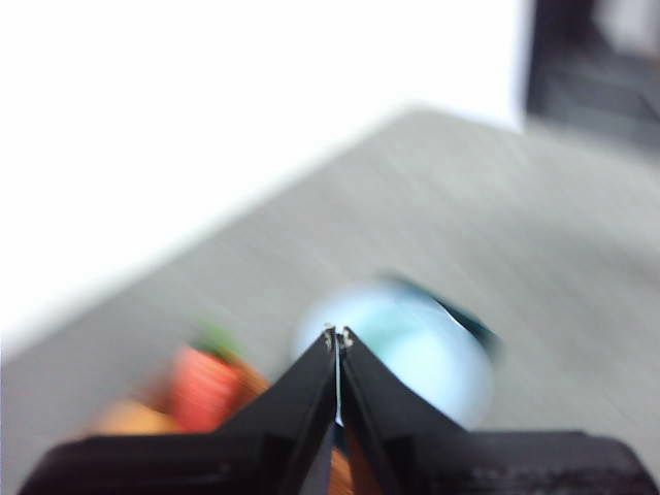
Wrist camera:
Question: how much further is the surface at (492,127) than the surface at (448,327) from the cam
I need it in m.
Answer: 0.396

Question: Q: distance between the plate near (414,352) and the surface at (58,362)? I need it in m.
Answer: 0.487

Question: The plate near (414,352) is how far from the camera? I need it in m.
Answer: 0.594

